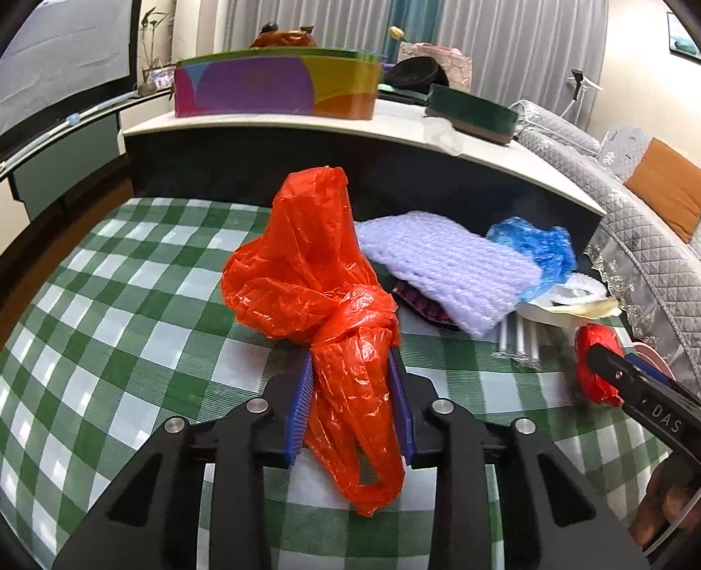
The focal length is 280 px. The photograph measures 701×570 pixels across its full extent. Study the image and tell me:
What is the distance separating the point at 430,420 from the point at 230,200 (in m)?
0.287

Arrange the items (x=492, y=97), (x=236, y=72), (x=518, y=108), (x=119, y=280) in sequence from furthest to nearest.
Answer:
(x=492, y=97), (x=518, y=108), (x=236, y=72), (x=119, y=280)

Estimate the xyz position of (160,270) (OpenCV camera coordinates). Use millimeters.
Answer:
(-165, -13, 202)

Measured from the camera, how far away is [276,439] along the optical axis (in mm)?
63

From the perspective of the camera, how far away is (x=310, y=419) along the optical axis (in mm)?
105

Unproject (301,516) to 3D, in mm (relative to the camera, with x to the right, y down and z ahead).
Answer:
(-24, 113, 100)

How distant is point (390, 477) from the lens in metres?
0.088

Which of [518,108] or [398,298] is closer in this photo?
[398,298]

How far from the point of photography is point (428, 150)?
0.714ft

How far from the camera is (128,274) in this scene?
192 mm

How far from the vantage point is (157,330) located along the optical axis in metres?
0.161

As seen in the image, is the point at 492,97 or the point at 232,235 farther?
the point at 492,97

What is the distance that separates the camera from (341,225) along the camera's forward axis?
0.377 ft

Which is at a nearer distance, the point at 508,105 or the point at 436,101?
the point at 436,101

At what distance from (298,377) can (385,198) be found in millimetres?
207

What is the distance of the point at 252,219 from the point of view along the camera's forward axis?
265mm

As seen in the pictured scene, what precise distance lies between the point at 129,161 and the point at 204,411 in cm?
32.1

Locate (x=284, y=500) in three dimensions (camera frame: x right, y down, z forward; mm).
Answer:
(-33, 107, 105)

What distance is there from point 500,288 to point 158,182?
365mm

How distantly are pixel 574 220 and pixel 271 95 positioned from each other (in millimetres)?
351

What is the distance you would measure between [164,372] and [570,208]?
390mm

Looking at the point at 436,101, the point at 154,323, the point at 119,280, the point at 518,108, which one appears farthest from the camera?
the point at 518,108

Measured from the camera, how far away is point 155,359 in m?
0.146
